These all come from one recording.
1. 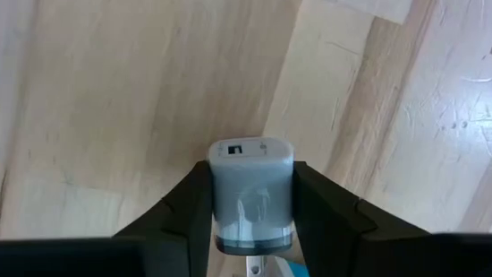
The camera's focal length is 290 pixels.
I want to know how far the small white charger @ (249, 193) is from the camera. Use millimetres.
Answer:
99
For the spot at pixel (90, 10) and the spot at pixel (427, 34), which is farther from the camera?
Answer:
spot at pixel (427, 34)
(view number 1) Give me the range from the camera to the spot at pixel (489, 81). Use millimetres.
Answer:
134
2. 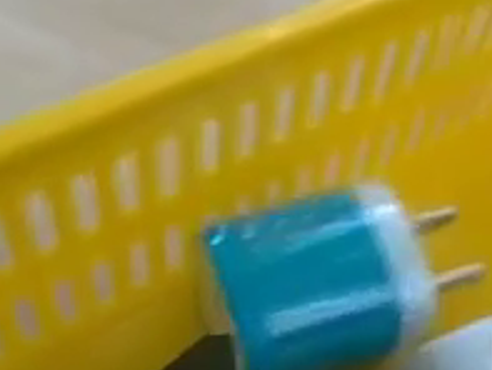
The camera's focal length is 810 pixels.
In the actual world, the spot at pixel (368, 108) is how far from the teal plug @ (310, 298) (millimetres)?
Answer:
37
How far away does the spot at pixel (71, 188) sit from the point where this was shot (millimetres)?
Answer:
118
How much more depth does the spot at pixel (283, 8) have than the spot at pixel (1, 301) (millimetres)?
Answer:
74
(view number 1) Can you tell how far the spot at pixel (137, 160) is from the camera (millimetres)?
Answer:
116
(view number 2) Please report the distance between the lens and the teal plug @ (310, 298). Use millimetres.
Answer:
131
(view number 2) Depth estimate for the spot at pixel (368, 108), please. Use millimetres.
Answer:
146
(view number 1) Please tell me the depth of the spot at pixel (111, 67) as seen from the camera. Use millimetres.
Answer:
104
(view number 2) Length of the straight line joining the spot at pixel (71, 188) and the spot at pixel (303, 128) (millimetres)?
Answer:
42
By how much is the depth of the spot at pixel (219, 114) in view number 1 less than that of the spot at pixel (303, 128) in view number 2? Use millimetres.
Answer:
23
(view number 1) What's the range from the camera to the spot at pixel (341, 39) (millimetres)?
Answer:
117
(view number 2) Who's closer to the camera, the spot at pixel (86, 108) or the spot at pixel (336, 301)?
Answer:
spot at pixel (86, 108)
